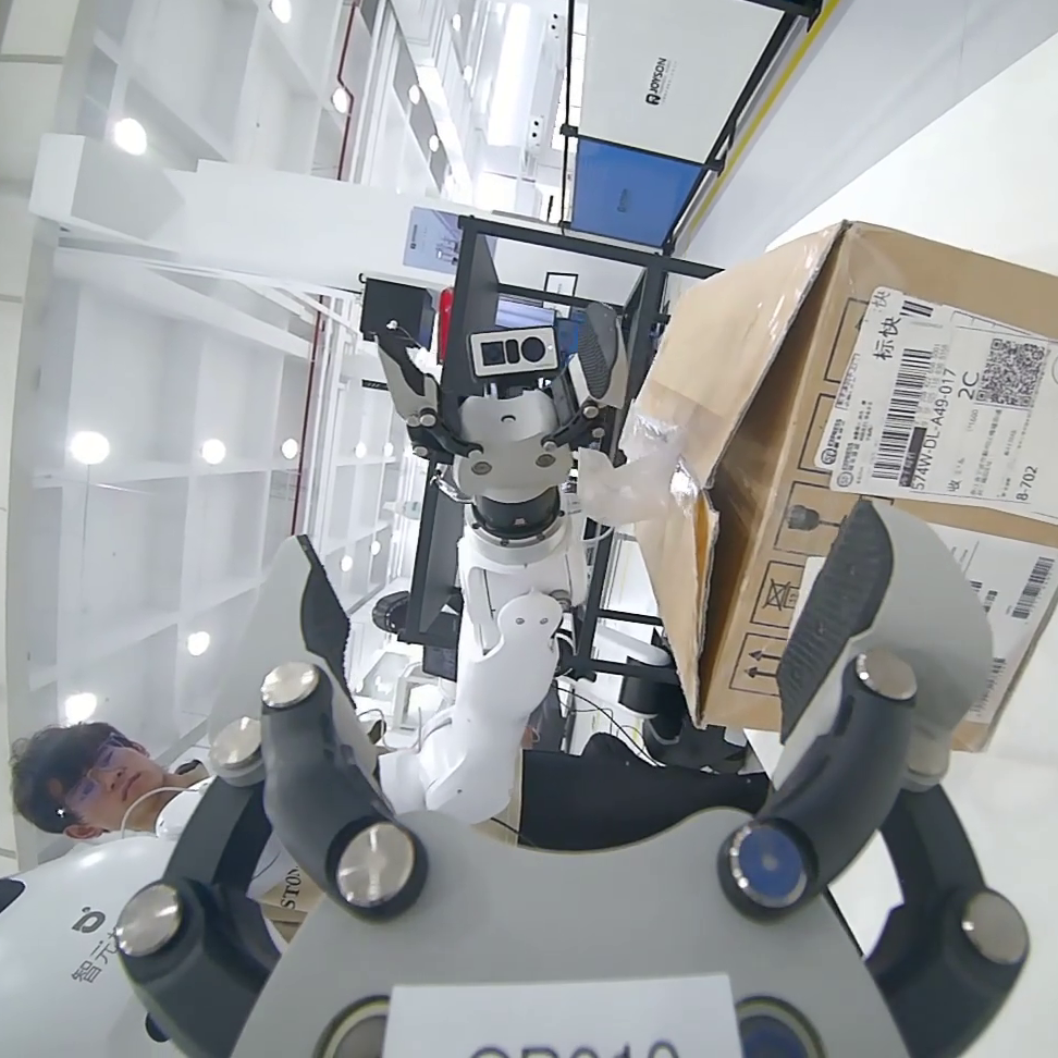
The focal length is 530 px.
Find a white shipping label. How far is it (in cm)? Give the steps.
Pixel: (954, 405)
Edges: (945, 501), (1001, 324)
Apparent size = √((1001 - 945)² + (501 - 324)²) = 186 px
Actual size ≈ 8.1 cm
Distance from the camera = focal length × actual size / apparent size = 530 × 8.1 / 186 = 23.1 cm
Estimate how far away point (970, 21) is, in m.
1.099
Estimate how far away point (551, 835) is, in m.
0.842
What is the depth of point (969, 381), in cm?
22.4
